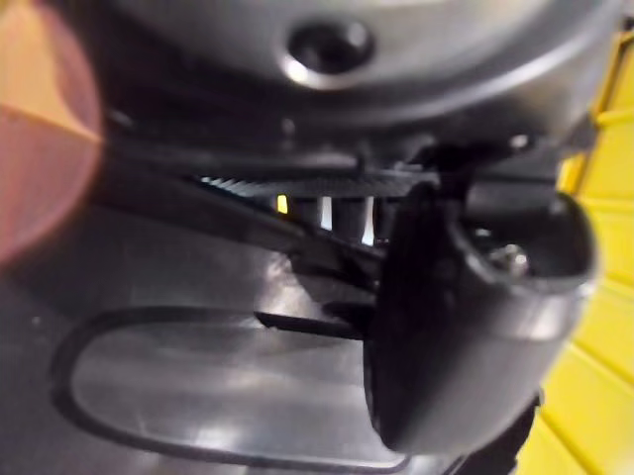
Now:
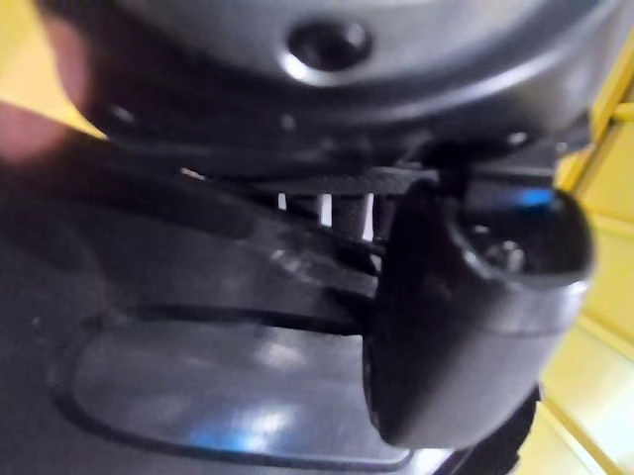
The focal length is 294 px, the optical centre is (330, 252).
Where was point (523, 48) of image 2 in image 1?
on the gripper
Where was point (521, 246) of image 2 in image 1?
on the gripper
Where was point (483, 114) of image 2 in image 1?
on the gripper
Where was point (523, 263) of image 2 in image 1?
on the gripper
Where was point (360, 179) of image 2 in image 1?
on the gripper
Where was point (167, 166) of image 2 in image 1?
on the gripper
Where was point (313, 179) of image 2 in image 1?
on the gripper
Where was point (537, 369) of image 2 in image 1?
on the gripper
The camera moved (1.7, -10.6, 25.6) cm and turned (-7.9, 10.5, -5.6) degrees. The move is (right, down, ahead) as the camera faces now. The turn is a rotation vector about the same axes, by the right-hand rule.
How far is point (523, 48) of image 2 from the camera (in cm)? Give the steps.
In image 1: it moves with the camera, so can't triangulate
Depth by eye ≈ 3.9 cm
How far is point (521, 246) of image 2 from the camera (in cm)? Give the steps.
In image 1: it moves with the camera, so can't triangulate
Depth by eye ≈ 4.8 cm
